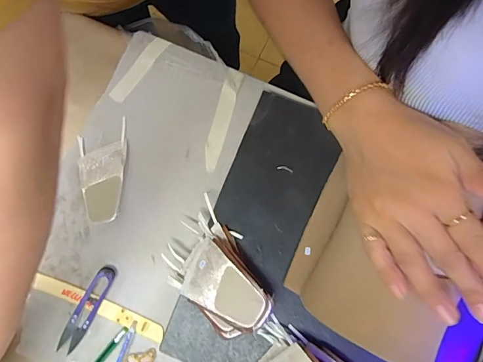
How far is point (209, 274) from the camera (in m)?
0.366
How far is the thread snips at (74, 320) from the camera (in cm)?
41.9
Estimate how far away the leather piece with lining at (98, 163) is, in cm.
44.3
